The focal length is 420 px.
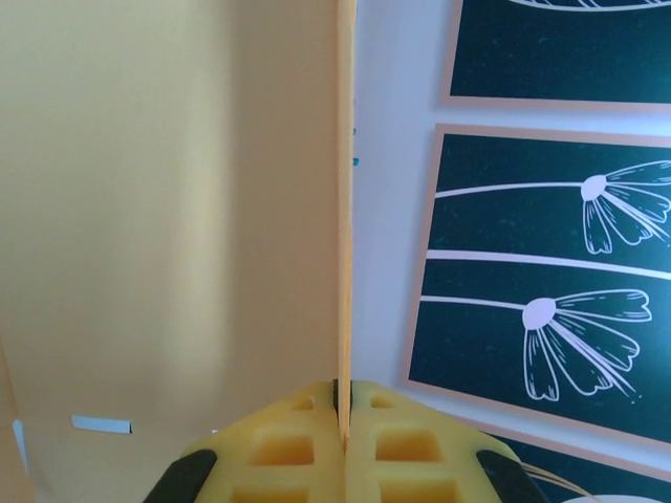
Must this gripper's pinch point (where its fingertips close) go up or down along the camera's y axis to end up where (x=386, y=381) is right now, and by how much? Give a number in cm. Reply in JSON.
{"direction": "down", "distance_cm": 12.9}

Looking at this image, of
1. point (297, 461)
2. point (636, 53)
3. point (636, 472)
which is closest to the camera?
point (297, 461)

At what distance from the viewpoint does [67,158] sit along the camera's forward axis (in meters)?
0.14

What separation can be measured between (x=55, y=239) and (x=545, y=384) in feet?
1.64

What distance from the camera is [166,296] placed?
0.15 m

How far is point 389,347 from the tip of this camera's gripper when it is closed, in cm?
44.9

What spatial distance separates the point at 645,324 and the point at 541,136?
0.755ft

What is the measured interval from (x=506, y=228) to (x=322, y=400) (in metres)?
0.44

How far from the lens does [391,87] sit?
1.621ft

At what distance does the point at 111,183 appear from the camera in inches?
5.53

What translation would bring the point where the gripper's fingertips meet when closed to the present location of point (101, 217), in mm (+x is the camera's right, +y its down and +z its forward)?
(-84, -48, 50)

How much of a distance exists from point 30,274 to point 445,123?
440 millimetres

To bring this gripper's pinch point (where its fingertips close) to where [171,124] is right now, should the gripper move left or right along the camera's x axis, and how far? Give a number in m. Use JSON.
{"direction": "left", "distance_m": 0.056}

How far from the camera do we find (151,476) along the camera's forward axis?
166 mm

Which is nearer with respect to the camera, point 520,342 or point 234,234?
point 234,234

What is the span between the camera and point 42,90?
0.454 feet

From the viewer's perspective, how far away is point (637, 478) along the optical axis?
1.492ft

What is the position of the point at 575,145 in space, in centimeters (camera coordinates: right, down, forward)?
(25.9, -12.0, 44.3)

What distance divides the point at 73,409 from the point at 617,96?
52.8 centimetres

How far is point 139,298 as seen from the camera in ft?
0.49

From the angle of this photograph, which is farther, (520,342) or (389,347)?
(389,347)

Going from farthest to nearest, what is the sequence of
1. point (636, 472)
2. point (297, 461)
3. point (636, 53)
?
point (636, 472) > point (636, 53) > point (297, 461)

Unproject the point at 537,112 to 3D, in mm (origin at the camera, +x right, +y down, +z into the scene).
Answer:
(222, -157, 452)

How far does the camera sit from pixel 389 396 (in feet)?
0.27

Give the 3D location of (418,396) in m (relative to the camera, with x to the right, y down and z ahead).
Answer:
(0.107, 0.179, 0.527)

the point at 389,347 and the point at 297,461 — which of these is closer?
the point at 297,461
